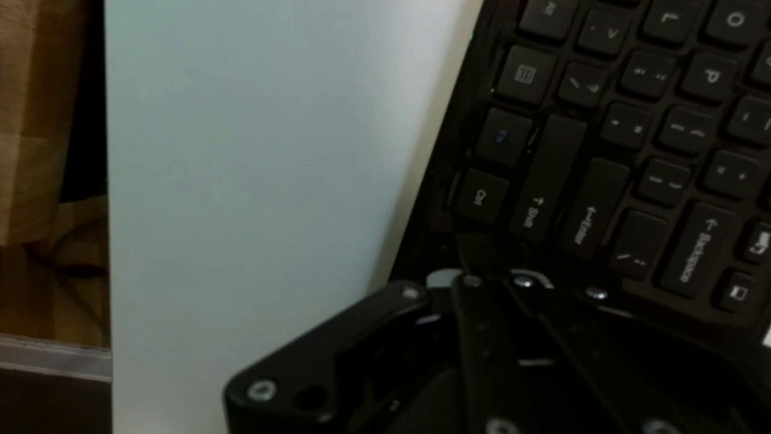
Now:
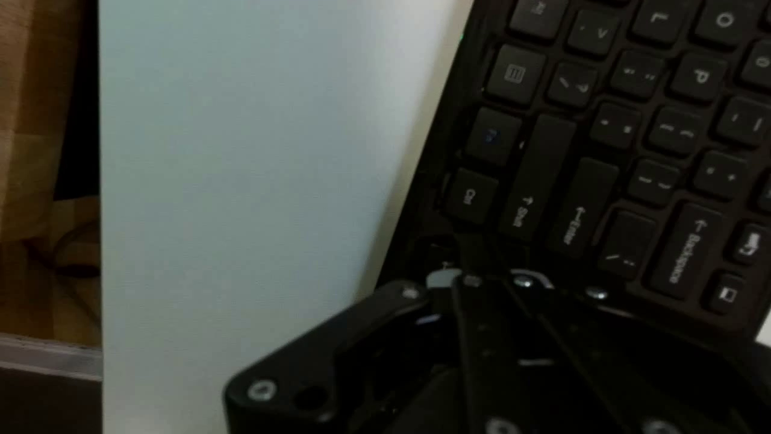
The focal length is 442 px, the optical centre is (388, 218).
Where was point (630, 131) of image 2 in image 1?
[640, 131]
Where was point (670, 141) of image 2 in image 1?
[680, 141]
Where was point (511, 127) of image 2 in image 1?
[521, 128]
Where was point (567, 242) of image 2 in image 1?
[578, 242]
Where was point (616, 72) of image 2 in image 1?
[626, 72]
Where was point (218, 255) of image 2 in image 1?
[227, 256]
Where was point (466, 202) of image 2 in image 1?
[477, 203]
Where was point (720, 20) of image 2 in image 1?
[731, 20]
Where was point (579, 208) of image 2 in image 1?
[590, 208]
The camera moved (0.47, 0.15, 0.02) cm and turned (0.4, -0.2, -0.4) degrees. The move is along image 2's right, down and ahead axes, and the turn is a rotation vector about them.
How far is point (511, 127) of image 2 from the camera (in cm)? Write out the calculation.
Same point in image 1: (521, 128)
Lens distortion: small
Corrected for the turn = (521, 128) rotated by (-0.4, 0.2, 0.4) degrees = (523, 132)
Parallax in x = 523 − 511 = 12 px
Pixels from centre = 523 − 388 = 135 px
Depth = (focal length × move right − pixels from centre × move ahead) / parallax = (442 × 0.47 − 135 × 0.02) / 12 = (207.74 − 2.7) / 12 = 205.04 / 12 = 17.1 cm
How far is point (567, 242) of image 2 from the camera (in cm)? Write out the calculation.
Same point in image 1: (578, 242)
Lens distortion: small
Corrected for the turn = (578, 242) rotated by (-0.4, 0.2, 0.4) degrees = (580, 246)
Parallax in x = 580 − 567 = 13 px
Pixels from centre = 580 − 388 = 192 px
Depth = (focal length × move right − pixels from centre × move ahead) / parallax = (442 × 0.47 − 192 × 0.02) / 13 = (207.74 − 3.84) / 13 = 203.9 / 13 = 15.7 cm
